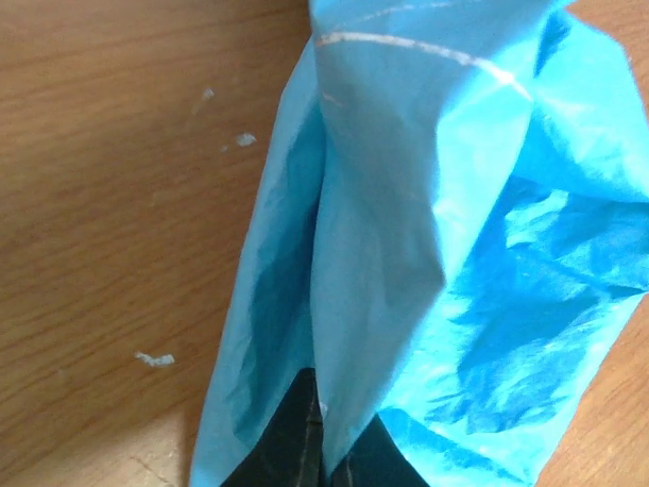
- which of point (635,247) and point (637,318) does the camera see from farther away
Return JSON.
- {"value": "point (637,318)"}
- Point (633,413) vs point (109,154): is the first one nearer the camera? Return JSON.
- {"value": false}
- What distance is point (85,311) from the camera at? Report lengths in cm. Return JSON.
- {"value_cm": 11.2}
